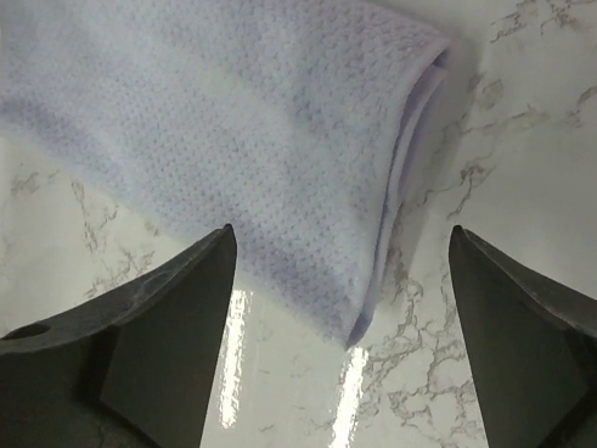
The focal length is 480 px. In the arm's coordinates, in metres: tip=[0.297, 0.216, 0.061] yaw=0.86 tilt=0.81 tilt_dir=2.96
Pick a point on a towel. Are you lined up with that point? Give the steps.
Towel: pixel (220, 90)
Where the gripper would land, going straight down: (376, 218)
Offset right in the image ≈ -0.074 m
Offset up in the image ≈ 0.046 m
Image right, in the arm's axes = (cos(yaw), sin(yaw)) = (cos(0.86), sin(0.86)) = (0.652, 0.758)
Image up, in the arm's axes = (-sin(yaw), cos(yaw)) = (-0.758, 0.652)
Move = offset right × image right + offset up × image up = -0.074 × (0.652, 0.758) + 0.046 × (-0.758, 0.652) = (-0.083, -0.026) m
Target = tip + move = (0.297, 0.216) + (-0.083, -0.026) = (0.214, 0.190) m
Distance to move = √((-0.083)² + (-0.026)²) = 0.087 m
Lined up (within 0.02 m)? 0.087 ≥ 0.02, so no
